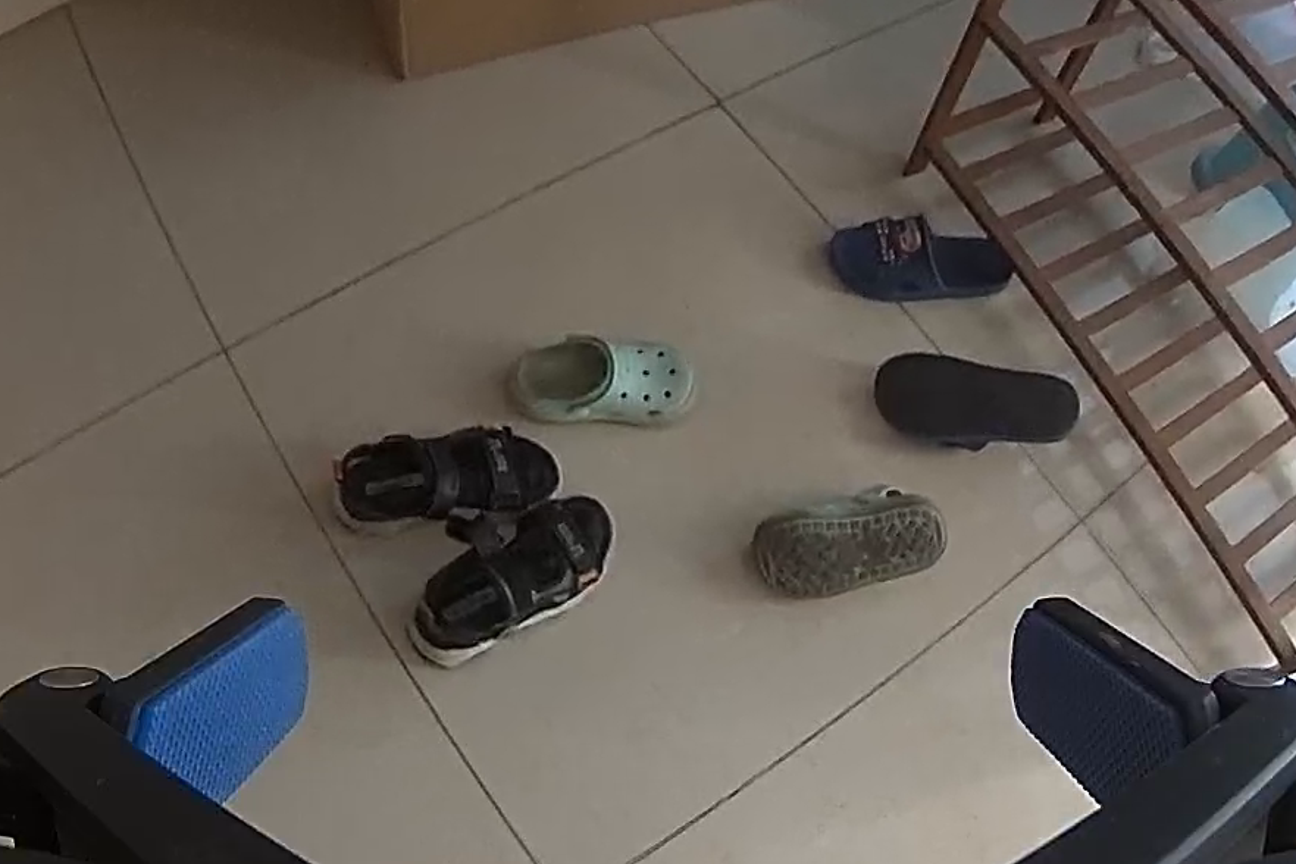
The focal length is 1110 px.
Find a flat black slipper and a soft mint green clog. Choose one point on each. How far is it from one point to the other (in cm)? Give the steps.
Flat black slipper: at (977, 401), depth ≈ 105.2 cm
Soft mint green clog: at (606, 382), depth ≈ 101.4 cm
Difference across the image ≈ 36.0 cm
Depth difference = 105.2 − 101.4 = 3.8 cm
Straight-line distance = √(difference across the image² + depth difference²) = √(36.0² + 3.8²) = 36.2 cm
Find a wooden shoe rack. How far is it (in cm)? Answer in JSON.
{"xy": [1149, 203], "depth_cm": 95.4}
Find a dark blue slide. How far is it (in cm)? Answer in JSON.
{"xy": [919, 260], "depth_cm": 115.1}
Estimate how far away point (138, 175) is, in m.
1.146
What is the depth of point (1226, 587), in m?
1.049
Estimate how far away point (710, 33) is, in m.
1.340
